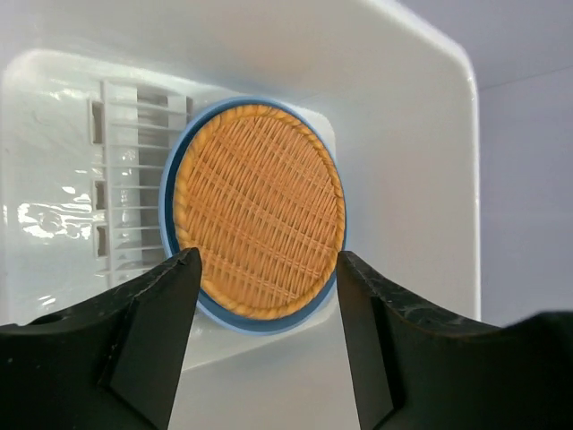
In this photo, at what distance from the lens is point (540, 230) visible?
607 mm

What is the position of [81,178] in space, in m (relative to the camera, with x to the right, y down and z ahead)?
(-0.131, -0.026, 0.231)

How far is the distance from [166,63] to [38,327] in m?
0.231

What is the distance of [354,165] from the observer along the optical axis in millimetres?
381

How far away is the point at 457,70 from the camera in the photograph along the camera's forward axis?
11.19 inches

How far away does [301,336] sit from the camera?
0.353 m

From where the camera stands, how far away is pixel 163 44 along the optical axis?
22.9 cm

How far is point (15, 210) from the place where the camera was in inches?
8.23

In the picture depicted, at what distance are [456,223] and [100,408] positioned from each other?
311mm

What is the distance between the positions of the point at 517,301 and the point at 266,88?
2.019ft

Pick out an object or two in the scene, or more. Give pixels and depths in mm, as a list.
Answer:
- light blue plate (168, 193): 238 mm

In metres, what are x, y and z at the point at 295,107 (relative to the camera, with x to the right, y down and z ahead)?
(0.015, -0.110, 0.351)

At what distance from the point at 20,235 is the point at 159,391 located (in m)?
0.166

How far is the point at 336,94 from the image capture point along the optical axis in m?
0.332

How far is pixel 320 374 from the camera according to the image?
284 millimetres

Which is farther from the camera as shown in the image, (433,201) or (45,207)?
(433,201)

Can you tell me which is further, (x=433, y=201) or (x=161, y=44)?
(x=433, y=201)

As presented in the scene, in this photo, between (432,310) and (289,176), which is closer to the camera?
(432,310)
